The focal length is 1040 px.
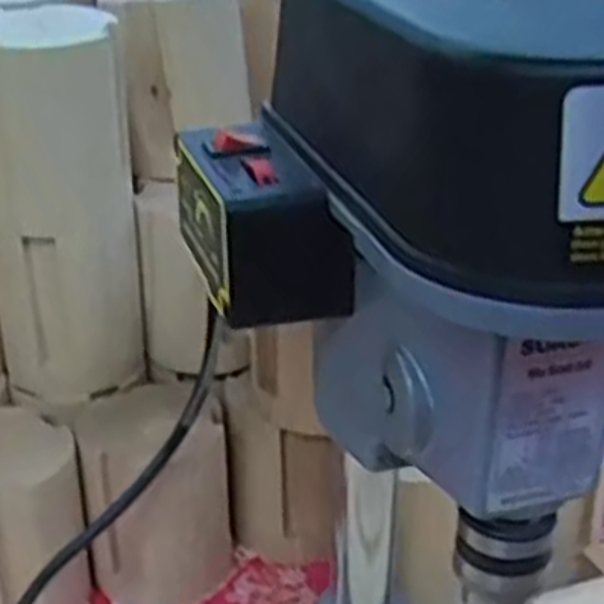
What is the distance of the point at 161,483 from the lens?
0.52m

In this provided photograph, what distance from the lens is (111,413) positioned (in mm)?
568

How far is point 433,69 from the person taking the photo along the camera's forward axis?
0.26 metres

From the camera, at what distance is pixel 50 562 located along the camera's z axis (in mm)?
523

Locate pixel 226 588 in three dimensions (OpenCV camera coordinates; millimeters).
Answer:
(-42, 161, 587)

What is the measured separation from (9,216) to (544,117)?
36.0 centimetres

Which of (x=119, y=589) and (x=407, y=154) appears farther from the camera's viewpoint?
(x=119, y=589)

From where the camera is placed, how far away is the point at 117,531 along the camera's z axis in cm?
56.0

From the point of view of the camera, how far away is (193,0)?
0.56 meters

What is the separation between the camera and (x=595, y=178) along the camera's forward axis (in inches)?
9.66

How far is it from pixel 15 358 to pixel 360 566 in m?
0.23

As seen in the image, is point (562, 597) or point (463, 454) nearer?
point (463, 454)

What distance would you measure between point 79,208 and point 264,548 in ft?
0.73

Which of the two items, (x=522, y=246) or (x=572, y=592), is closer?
(x=522, y=246)

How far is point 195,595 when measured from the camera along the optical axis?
576mm

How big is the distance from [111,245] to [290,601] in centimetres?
21.8

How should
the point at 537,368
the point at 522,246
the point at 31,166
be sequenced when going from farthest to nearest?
the point at 31,166, the point at 537,368, the point at 522,246

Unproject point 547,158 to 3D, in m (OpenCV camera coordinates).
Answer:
(0.058, -0.034, 0.247)

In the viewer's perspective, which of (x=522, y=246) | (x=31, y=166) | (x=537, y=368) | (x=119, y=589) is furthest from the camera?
(x=119, y=589)

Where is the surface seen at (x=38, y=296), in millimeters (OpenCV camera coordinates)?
(-140, -3, 555)

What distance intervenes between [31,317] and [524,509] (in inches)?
13.07

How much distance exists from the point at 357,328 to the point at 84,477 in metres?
0.26

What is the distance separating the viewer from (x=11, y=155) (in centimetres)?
52.0
